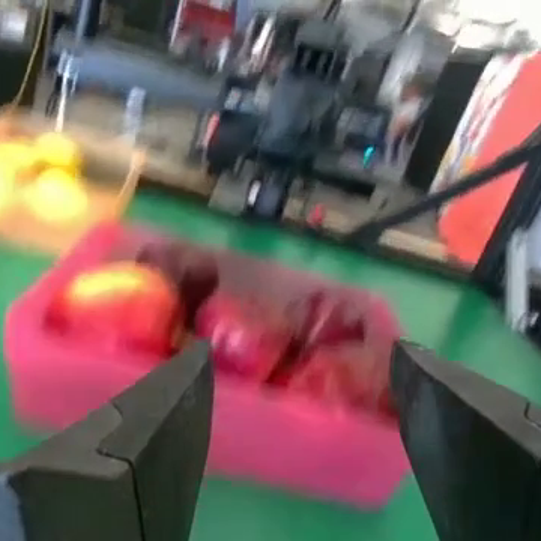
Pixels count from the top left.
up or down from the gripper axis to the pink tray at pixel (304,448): Down
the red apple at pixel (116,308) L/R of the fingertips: Left
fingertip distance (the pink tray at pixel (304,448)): 18 centimeters
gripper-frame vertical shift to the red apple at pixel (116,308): 6 centimeters down
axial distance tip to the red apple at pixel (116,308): 17 centimeters
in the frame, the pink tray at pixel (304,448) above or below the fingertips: Below
